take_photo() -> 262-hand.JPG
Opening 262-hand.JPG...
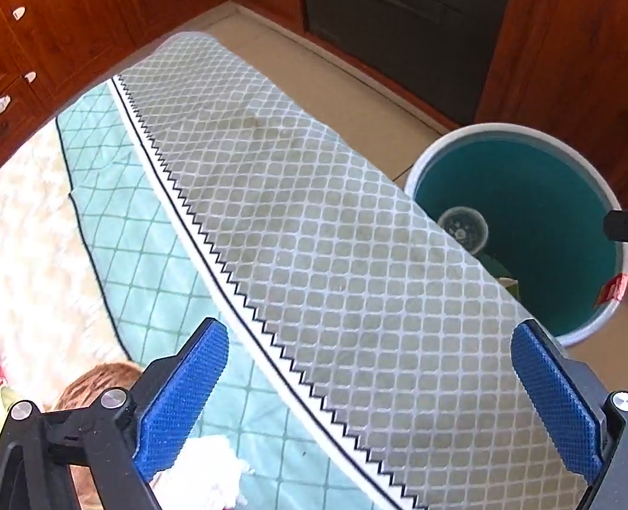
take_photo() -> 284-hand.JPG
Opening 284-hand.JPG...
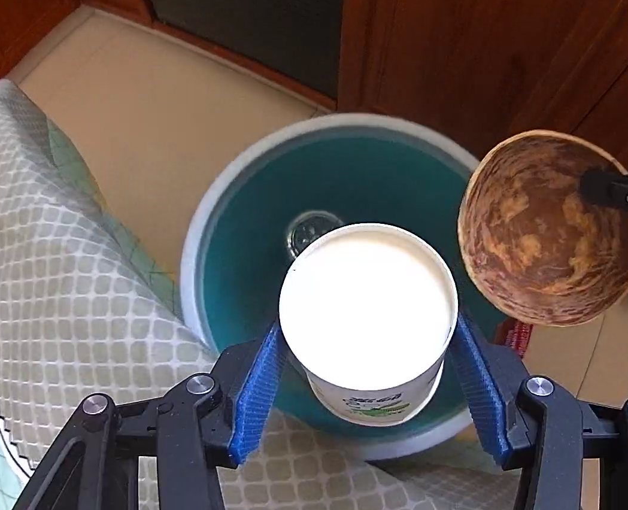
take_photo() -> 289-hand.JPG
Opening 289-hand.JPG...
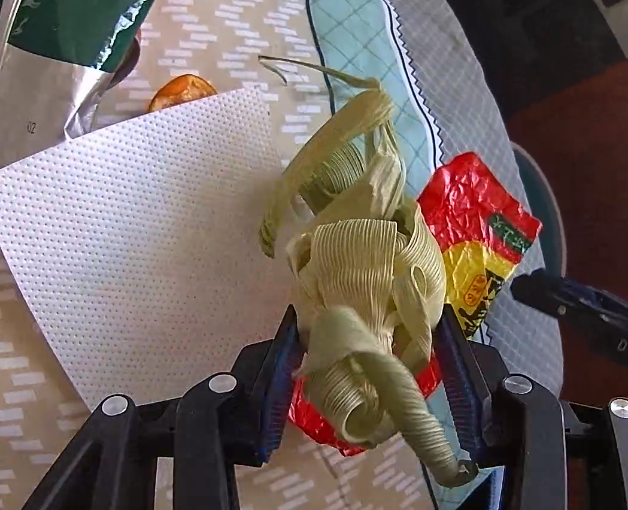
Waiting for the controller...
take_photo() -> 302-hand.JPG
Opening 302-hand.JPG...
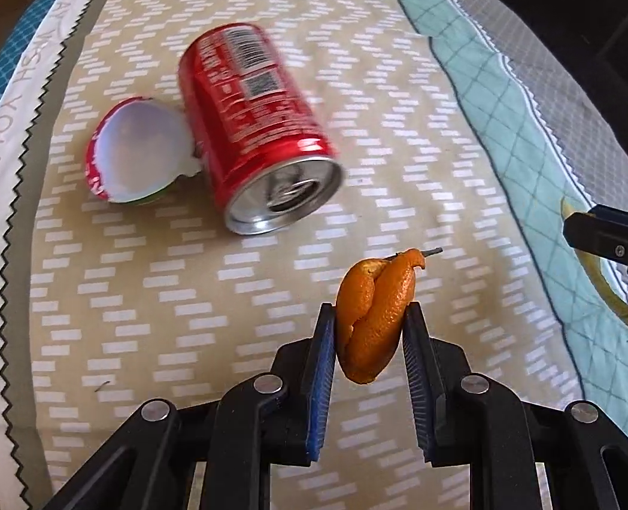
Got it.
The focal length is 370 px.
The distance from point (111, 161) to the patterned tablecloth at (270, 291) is 101 mm.
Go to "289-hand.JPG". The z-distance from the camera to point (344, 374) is 97 mm.
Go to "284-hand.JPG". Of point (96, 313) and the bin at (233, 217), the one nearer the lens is point (96, 313).
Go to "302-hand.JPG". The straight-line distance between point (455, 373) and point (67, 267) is 168 mm.
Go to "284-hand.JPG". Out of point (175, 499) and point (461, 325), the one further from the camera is point (461, 325).
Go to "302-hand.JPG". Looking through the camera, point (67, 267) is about 148 mm away.
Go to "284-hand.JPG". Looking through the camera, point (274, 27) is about 571 mm away.
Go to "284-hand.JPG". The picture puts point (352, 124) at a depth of 253 mm.
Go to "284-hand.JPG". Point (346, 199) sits 329 mm from the camera.
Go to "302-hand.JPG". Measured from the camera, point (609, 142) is 266 mm away.
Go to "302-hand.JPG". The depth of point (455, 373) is 80 mm.
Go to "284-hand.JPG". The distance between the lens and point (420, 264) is 110 mm.
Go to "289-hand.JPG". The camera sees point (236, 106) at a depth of 165 mm.
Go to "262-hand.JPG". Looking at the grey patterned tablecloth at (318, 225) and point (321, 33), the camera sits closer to the grey patterned tablecloth at (318, 225).
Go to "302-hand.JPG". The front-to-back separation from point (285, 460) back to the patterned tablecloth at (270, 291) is 97 mm.
